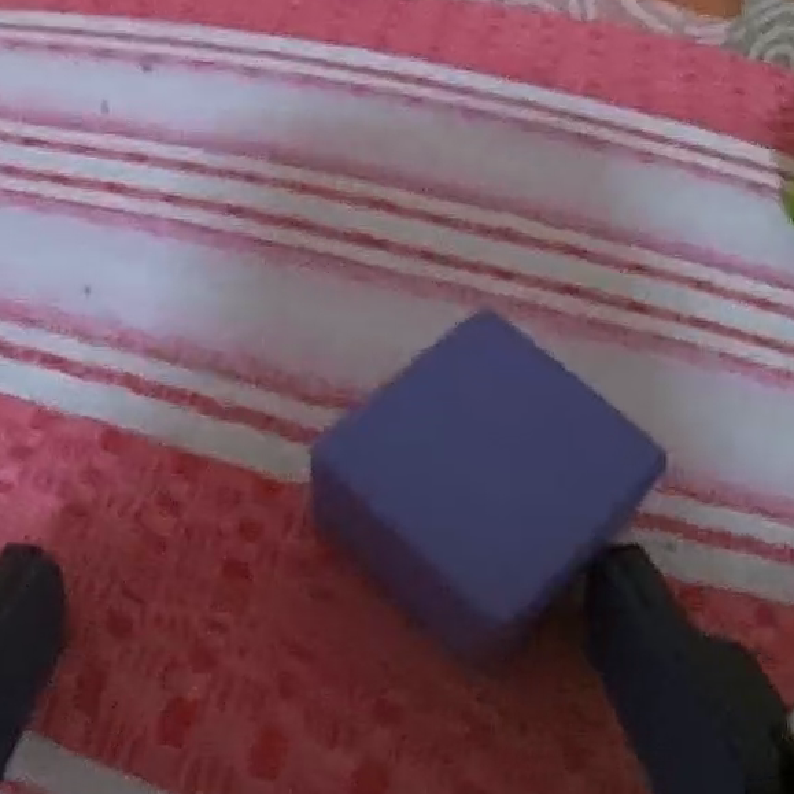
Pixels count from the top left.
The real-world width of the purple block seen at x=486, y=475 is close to 0.042 m.
